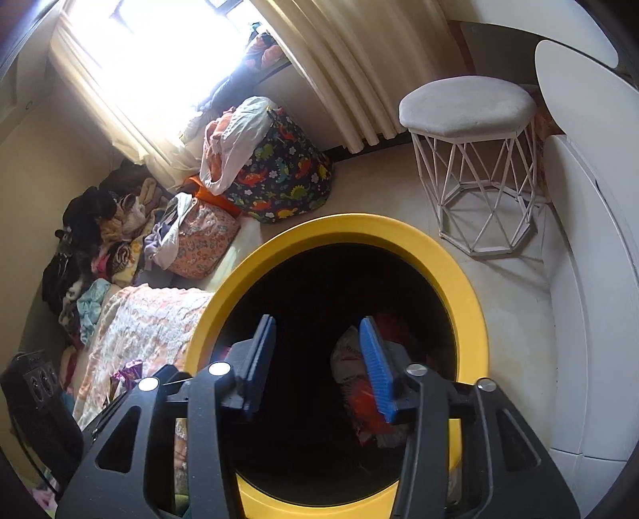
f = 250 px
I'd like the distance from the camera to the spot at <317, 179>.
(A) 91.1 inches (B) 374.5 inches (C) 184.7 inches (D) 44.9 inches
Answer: D
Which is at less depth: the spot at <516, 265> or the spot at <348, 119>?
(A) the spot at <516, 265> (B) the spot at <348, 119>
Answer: A
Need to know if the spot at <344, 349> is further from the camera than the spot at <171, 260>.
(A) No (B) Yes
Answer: A
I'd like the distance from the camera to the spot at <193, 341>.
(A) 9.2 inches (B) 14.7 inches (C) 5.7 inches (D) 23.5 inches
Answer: A
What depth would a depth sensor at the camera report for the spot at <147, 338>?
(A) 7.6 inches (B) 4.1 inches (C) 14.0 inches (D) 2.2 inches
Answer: C
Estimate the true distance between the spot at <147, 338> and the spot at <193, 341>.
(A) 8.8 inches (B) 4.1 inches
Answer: A
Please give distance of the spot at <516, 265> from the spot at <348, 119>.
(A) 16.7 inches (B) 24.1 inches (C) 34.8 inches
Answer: C
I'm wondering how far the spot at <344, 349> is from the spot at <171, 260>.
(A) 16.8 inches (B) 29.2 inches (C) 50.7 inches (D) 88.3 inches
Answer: C
